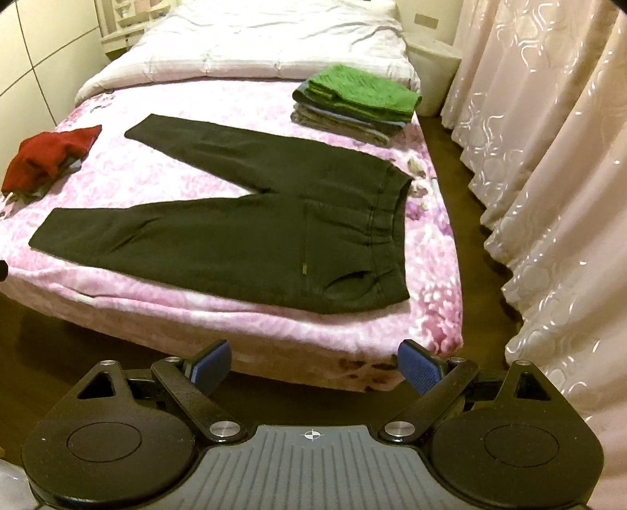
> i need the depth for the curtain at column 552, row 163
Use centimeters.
72.2 centimeters.
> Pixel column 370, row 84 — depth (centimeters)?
73.5 centimeters.
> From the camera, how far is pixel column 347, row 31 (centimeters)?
111.5 centimeters.
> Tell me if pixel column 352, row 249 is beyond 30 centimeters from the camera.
Yes.
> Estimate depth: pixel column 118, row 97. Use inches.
37.3 inches.
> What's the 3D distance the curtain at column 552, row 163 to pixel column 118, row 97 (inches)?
66.4 inches.
